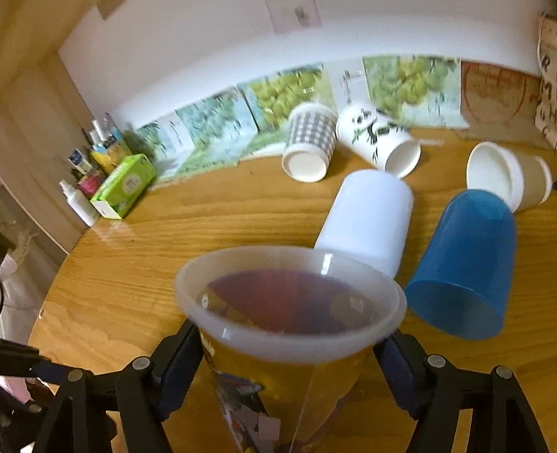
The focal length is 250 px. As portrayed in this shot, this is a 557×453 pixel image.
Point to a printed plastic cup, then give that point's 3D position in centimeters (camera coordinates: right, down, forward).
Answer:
[286,368], at (0.2, 4.4, 7.0)

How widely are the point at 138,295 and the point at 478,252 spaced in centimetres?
33.4

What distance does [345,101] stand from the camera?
0.365 meters

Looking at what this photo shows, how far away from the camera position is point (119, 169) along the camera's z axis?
1.426ft

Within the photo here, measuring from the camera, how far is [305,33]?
11.59 inches

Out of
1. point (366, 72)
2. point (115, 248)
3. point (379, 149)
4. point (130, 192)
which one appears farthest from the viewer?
point (130, 192)

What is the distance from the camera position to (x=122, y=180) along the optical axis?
0.410m

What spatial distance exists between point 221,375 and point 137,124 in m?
0.590

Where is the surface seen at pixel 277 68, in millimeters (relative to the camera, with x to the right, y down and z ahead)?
(-4, -252, 350)

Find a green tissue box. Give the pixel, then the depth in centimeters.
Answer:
[125,187], 41.8 centimeters

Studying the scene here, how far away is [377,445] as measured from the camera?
10.6 centimetres

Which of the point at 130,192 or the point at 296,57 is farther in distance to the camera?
the point at 130,192

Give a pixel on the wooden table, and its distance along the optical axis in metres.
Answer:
(121, 281), 0.300 metres

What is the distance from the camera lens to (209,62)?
1.179 ft

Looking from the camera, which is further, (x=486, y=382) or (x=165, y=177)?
(x=165, y=177)

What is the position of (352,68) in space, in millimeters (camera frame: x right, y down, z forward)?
(108, -240, 319)

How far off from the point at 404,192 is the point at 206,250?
0.695ft

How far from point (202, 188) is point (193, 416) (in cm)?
31.1

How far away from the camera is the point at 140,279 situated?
28.7 centimetres

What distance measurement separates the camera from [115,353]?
219 millimetres
